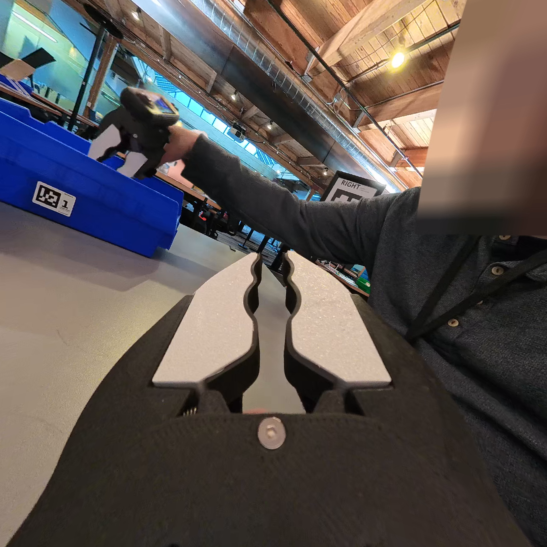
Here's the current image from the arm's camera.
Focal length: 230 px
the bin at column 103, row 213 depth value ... 32.2 centimeters.
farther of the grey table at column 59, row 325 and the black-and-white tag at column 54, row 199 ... The black-and-white tag.
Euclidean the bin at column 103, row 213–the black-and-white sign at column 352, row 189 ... 91.9 centimeters.
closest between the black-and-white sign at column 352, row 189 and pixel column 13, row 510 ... Pixel column 13, row 510.
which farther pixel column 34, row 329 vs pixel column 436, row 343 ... Pixel column 436, row 343.
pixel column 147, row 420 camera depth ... 5.4 centimeters.
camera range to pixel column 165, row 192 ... 50.5 centimeters.
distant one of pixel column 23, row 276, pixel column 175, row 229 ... Pixel column 175, row 229.
